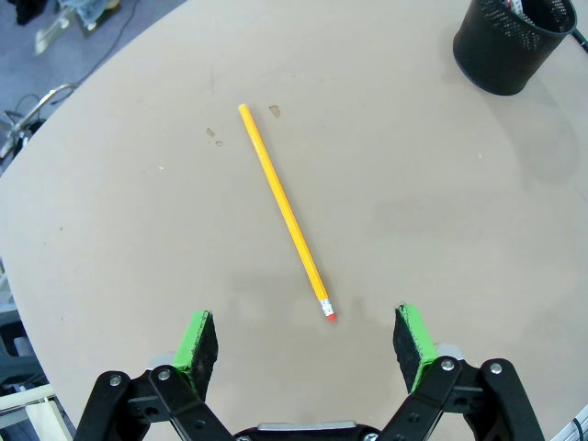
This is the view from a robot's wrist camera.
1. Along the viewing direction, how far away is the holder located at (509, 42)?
The holder located at (509, 42) lies at roughly 17.3 centimetres from the camera.
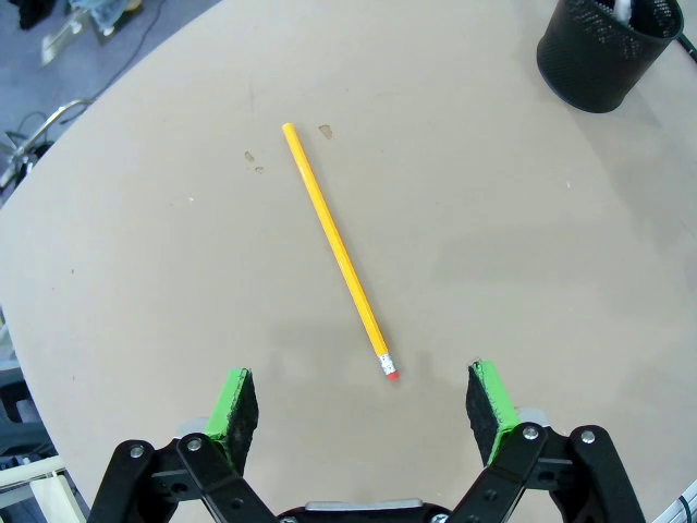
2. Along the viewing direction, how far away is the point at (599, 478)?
The point at (599, 478) lies at roughly 7.1 centimetres from the camera.
